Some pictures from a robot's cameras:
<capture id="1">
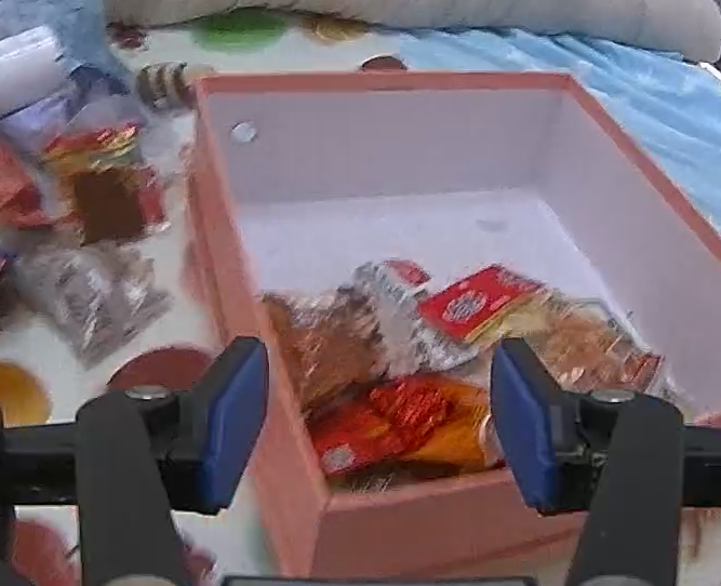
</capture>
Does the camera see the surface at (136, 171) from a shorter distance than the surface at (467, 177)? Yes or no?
yes
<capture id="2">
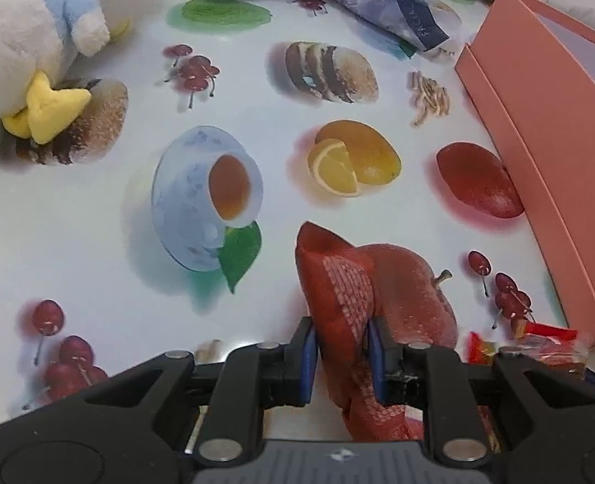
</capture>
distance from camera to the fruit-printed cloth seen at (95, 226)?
about 8.5 inches
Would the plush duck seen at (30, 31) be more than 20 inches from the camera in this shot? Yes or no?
no
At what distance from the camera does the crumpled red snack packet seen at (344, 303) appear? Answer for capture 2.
about 5.5 inches
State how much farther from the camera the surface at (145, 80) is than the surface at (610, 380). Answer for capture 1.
about 8.2 inches
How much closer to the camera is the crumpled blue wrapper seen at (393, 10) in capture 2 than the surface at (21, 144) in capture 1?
7.7 inches
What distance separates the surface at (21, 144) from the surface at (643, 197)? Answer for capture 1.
about 18.7 inches
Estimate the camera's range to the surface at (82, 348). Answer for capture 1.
about 19.4 inches
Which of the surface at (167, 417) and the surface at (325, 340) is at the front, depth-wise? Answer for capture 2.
the surface at (167, 417)
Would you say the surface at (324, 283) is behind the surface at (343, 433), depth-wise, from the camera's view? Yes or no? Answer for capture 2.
no
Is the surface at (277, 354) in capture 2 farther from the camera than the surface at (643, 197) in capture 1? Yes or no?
no
